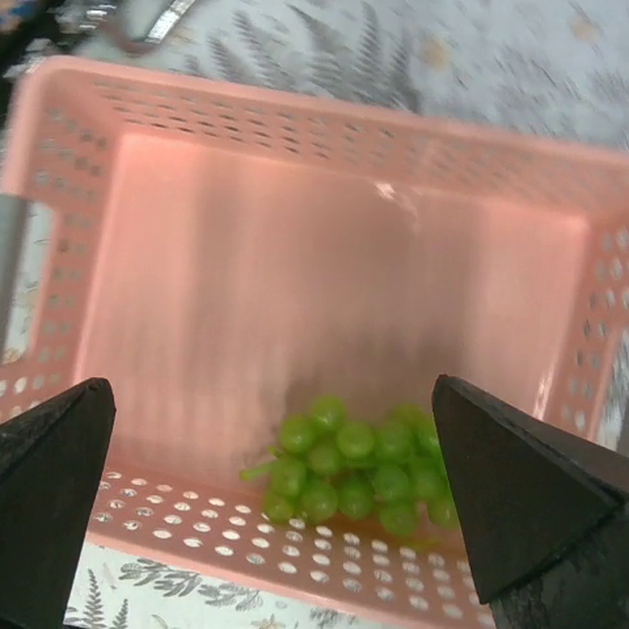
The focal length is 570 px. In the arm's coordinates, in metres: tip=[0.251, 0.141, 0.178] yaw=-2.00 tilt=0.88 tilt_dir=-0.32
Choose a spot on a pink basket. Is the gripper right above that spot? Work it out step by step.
Pink basket: pixel (313, 245)
Spot straight below the gripper: (317, 352)
Offset right in the image ≈ -0.001 m
Offset up in the image ≈ 0.060 m
Image right, in the arm's axes = (cos(yaw), sin(yaw)) = (cos(-2.00), sin(-2.00)) = (-0.416, -0.909)
Image up, in the arm's axes = (-sin(yaw), cos(yaw)) = (0.909, -0.416)
Move = offset right * image right + offset up * image up = -0.001 * (-0.416, -0.909) + 0.060 * (0.909, -0.416) = (0.055, -0.024) m
Target = tip + move = (0.251, 0.141) + (0.055, -0.024) = (0.306, 0.117) m
Length of the move = sqrt(0.055^2 + (-0.024)^2) = 0.060 m
Lined up (within 0.02 m)? 0.060 >= 0.02, so no
